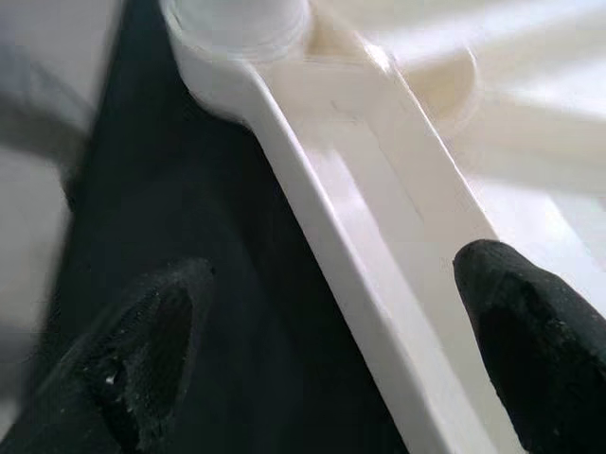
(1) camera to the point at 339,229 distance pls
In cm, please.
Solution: Approximately 14.3 centimetres
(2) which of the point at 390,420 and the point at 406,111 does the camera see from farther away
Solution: The point at 406,111
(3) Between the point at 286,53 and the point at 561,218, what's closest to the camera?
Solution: The point at 286,53
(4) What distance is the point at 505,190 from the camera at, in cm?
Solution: Approximately 20.9 centimetres
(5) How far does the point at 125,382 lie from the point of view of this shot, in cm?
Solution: Approximately 6.1 centimetres
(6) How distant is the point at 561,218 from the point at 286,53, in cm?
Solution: Approximately 17.0 centimetres
